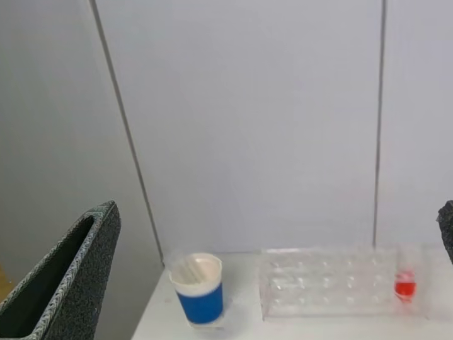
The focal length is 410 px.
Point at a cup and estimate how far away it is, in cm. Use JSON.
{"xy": [195, 272], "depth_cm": 62.1}
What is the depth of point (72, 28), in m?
0.604
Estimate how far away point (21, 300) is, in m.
0.084
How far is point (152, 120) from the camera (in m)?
0.673
